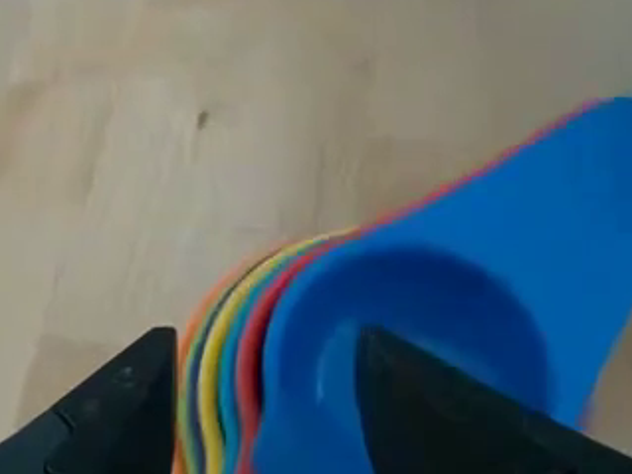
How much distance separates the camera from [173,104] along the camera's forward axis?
0.242 m

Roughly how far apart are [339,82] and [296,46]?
26 millimetres

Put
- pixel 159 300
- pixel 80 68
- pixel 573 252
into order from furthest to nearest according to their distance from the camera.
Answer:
pixel 80 68
pixel 159 300
pixel 573 252

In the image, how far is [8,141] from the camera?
0.228 metres

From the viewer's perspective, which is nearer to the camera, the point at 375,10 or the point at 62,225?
the point at 62,225

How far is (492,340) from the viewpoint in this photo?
0.131m

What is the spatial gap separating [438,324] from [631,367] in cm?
9.5

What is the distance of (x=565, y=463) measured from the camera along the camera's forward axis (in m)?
0.066

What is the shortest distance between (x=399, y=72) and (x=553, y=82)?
0.057 metres

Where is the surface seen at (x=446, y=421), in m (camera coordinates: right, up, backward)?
(0.015, -0.021, -0.076)

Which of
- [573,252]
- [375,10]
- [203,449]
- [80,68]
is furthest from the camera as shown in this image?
[375,10]

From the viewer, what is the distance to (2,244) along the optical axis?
0.205 meters

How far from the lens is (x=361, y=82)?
0.253 metres

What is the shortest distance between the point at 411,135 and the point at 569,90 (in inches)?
2.49

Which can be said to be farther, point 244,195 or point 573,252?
point 244,195

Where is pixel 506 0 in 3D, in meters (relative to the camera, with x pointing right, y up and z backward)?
(0.076, 0.097, -0.281)

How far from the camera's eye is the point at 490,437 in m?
0.071

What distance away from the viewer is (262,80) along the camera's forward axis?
9.88 inches

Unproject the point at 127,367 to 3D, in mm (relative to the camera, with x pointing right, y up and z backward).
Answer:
(-26, -18, -86)

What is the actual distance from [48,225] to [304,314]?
12.5 centimetres

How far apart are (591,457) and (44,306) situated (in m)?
0.170

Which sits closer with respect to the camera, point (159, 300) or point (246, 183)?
point (159, 300)

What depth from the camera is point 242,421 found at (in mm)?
115
